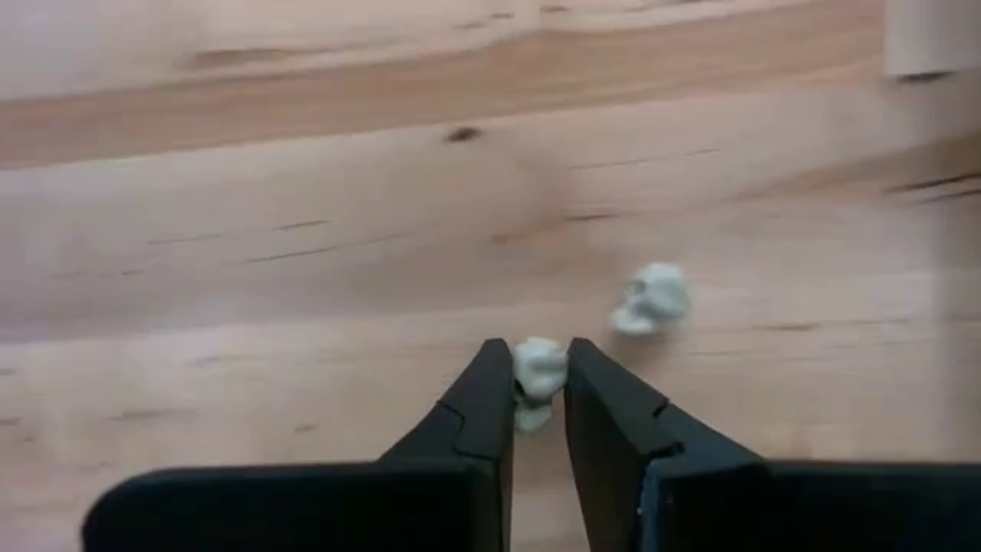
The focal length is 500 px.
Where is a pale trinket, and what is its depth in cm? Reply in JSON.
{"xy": [534, 356], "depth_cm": 10.6}
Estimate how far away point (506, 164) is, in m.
0.115
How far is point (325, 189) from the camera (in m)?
0.118
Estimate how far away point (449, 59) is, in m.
0.114
